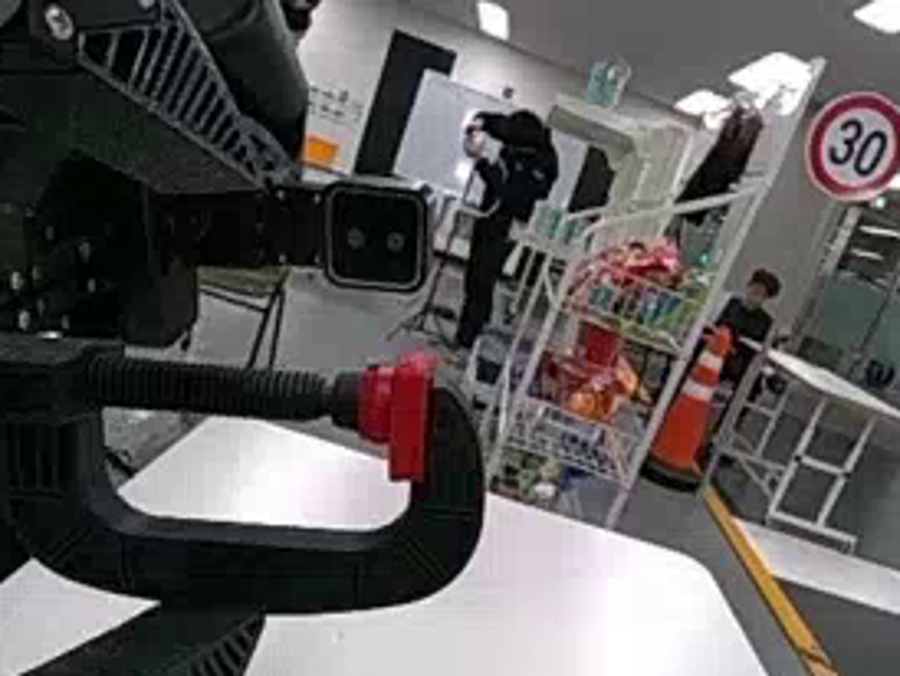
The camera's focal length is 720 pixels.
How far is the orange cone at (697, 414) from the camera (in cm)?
342.7
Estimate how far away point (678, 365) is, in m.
1.302
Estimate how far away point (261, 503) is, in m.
0.641
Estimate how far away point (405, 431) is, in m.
0.155
